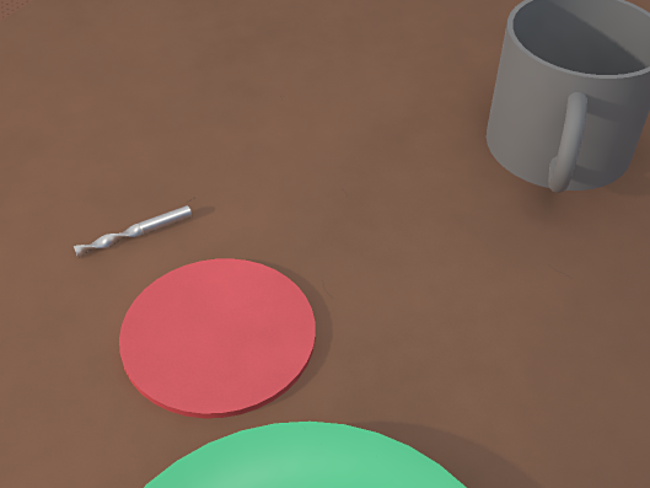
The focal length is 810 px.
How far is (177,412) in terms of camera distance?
1.185ft

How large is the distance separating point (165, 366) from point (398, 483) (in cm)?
12.1

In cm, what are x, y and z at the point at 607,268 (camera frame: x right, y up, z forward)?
(14.8, -1.3, 42.4)

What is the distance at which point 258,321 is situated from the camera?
1.291ft

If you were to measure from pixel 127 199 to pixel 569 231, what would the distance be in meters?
0.246

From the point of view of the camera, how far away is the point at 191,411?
0.358m

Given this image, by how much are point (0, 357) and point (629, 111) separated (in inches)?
13.41

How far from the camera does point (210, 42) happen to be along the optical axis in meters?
0.571

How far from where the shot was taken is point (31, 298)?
40.8 cm

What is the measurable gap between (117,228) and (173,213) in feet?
0.105

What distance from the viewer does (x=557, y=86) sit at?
0.422 meters

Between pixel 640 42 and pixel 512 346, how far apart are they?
0.202 m

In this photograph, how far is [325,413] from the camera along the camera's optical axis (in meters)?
0.363

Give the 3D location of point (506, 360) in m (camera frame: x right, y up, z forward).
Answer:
(0.086, -0.055, 0.383)

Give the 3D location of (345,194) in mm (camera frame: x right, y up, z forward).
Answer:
(12, 28, 463)

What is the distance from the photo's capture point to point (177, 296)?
0.404 m

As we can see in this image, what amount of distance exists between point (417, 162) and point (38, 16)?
12.04 inches

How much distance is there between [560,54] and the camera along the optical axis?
0.499m
